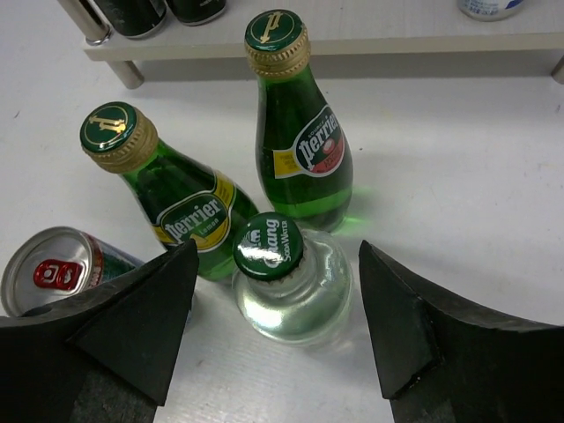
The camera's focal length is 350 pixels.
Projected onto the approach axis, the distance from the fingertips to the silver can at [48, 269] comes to 7 millimetres.
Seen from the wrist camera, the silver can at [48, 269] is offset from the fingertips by 118 millimetres left.
